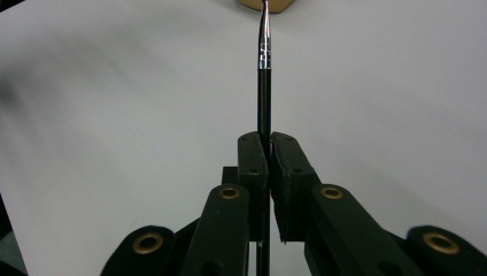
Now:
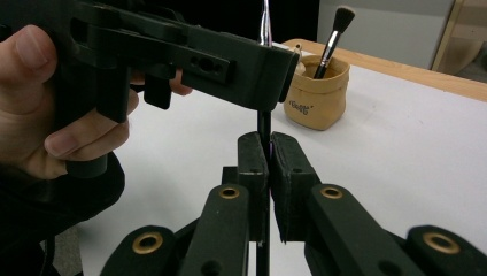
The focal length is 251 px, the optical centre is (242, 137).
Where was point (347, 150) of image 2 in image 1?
[306, 32]
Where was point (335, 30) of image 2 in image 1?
out of view
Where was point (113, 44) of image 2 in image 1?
moved
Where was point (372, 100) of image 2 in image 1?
out of view
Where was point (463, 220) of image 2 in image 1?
[427, 94]
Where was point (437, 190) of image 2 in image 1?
[403, 66]
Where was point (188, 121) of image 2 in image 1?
[115, 20]
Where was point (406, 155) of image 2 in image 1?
[373, 31]
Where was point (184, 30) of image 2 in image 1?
moved
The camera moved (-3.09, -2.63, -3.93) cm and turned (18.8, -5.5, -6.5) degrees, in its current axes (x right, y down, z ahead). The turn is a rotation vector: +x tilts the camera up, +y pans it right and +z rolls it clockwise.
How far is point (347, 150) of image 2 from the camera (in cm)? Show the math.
In image 1: (306, 32)
Lens distortion: small
With the camera's turn undone = (306, 32) rotated by (-18.8, 5.5, 6.5) degrees = (333, 127)
Parallax in y = 127 - 150 = -23 px
Pixels from centre = 127 - 137 = -10 px
Depth = (focal length * move down - pixels from centre * move ahead) / parallax = (251 * (-2.63) - (-10) * (-3.93)) / (-23) = (-660.13 - 39.3) / (-23) = -699.43 / (-23) = 30.4 cm
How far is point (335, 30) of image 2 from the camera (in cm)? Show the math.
In image 1: out of view, so can't triangulate
Depth ≈ 31.8 cm
